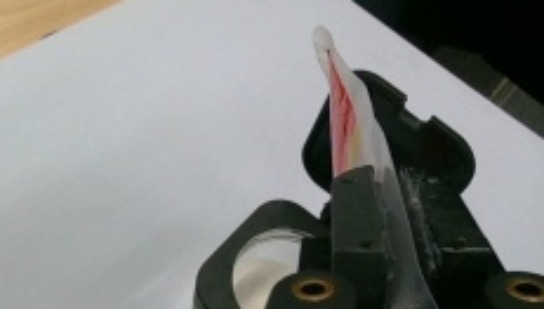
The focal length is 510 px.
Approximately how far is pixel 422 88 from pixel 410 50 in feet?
0.159

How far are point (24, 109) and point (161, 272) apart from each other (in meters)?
0.146

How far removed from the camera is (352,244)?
0.272ft

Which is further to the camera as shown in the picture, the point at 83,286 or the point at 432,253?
the point at 83,286

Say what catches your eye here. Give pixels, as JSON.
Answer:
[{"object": "packet", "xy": [352, 114]}]

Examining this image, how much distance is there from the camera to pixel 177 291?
308mm

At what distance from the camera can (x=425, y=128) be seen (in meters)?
0.212

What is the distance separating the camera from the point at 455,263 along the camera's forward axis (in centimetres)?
7.9

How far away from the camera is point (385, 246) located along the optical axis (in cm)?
8.2

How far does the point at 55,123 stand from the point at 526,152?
37.6cm

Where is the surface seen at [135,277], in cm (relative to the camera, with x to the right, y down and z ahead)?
(-8.0, 7.3, 30.8)

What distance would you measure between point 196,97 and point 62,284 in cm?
16.3

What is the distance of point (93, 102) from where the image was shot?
377mm

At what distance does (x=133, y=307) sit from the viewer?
297mm

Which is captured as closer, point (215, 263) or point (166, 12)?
point (215, 263)

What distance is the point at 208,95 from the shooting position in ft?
1.315

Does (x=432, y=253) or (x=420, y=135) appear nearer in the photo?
(x=432, y=253)

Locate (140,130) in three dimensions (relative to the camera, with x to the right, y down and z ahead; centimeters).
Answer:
(-8.9, -1.5, 37.0)
